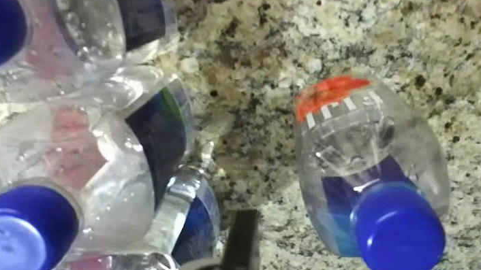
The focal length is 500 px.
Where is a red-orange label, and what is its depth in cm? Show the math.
Location: (326, 93)
Edges: (296, 109), (355, 77)
Span in the image = √((355 − 296)² + (109 − 77)²) = 67 px
Physical span ≈ 4.0 cm
Depth = focal length × physical span ÷ span in the image = 500 × 4.0 ÷ 67 = 29.9 cm
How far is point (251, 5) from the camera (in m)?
0.309
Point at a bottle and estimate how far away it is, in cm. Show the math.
Location: (372, 162)
Edges: (300, 182), (447, 173)
Span in the image = √((447 − 300)² + (182 − 173)²) = 147 px
Physical span ≈ 6.3 cm
Depth = focal length × physical span ÷ span in the image = 500 × 6.3 ÷ 147 = 21.4 cm
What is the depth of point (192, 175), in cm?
32.3
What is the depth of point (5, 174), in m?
0.191
